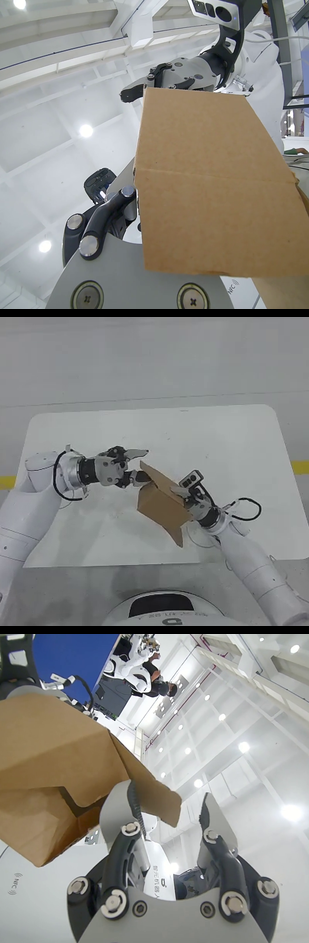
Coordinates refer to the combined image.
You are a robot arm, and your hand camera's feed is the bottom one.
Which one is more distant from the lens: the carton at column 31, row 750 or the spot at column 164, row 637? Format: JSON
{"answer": "spot at column 164, row 637"}
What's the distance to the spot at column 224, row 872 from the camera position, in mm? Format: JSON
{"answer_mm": 66}
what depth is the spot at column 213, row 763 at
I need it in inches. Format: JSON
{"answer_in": 210}
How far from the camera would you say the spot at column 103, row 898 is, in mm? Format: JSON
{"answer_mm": 62}
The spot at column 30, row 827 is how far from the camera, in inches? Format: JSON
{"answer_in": 4}
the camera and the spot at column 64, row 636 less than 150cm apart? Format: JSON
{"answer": true}
